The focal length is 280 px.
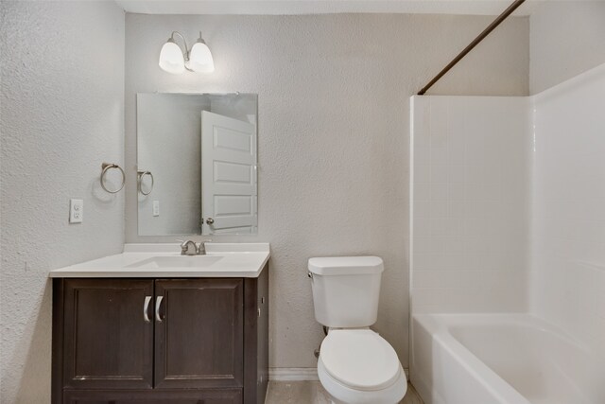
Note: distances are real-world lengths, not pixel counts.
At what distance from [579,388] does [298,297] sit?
1.46 meters

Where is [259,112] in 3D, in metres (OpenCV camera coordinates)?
(-0.27, -0.57, 1.80)

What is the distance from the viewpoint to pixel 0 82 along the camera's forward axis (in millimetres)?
1035

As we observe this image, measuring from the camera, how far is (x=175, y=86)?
1.80 meters

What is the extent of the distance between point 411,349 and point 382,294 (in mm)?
368

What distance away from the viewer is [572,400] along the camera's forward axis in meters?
1.38

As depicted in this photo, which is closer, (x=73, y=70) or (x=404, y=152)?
(x=73, y=70)

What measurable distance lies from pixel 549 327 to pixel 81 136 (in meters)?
2.70

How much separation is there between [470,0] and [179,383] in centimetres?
258

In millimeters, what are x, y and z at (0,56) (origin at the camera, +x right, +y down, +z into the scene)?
(-1095, -528, 1032)

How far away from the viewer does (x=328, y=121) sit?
1.81 meters

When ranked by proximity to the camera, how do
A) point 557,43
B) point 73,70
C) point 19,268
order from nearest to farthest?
point 19,268 < point 73,70 < point 557,43

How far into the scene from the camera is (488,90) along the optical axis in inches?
71.9

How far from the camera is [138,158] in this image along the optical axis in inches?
70.7

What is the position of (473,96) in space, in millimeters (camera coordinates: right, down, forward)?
(1053, -648, 1757)

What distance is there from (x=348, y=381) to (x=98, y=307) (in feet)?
3.72

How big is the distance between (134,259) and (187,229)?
1.09ft

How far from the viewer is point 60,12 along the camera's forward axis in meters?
1.30

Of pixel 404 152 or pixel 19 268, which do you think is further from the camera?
pixel 404 152

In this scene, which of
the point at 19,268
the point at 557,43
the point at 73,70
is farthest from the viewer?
the point at 557,43

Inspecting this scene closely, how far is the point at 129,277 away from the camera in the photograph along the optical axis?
1.28 meters

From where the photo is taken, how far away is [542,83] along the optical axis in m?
1.75

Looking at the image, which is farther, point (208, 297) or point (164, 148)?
point (164, 148)
